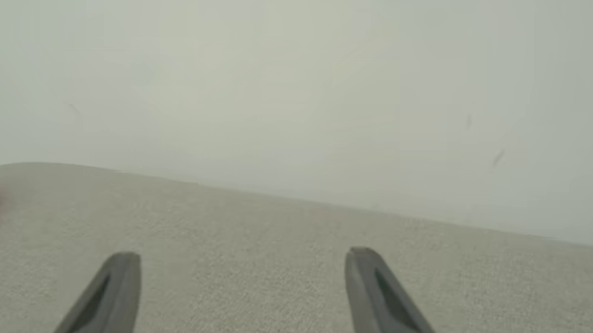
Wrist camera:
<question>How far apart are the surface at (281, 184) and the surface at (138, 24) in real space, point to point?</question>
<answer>about 27.0 cm</answer>
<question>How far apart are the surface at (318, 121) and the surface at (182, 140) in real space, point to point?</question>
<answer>about 20.2 cm</answer>
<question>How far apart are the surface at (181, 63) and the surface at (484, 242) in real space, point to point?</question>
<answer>about 44.1 cm</answer>
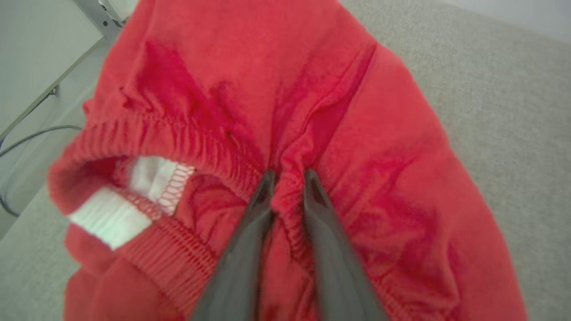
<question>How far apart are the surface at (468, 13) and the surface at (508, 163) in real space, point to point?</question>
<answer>about 11.1 cm</answer>
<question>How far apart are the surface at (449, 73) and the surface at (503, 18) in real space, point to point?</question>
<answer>about 8.3 cm</answer>
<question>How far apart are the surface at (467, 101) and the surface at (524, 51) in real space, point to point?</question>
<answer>about 6.6 cm</answer>
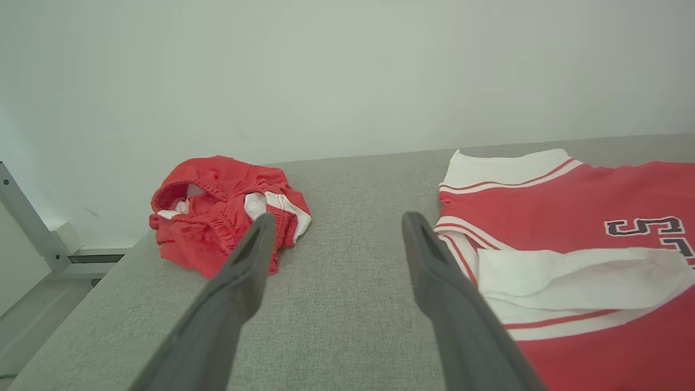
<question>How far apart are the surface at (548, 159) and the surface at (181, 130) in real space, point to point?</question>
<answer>about 69.6 cm</answer>
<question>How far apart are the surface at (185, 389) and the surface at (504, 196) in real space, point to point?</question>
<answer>about 33.4 cm</answer>
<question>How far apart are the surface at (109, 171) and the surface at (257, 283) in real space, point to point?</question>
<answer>about 88.9 cm</answer>
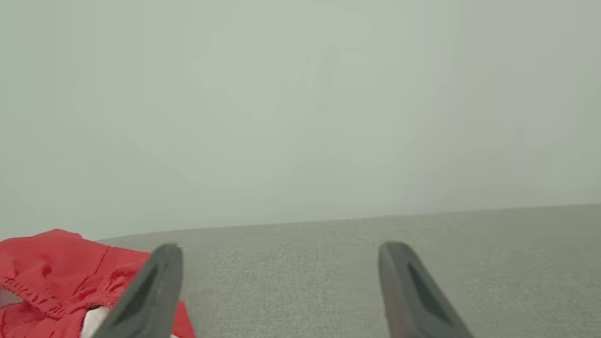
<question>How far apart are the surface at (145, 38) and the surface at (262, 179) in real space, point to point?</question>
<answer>about 22.5 cm</answer>
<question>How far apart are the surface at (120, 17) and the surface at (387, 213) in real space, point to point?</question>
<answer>about 41.8 cm</answer>
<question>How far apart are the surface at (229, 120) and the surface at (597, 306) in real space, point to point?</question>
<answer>about 45.7 cm</answer>
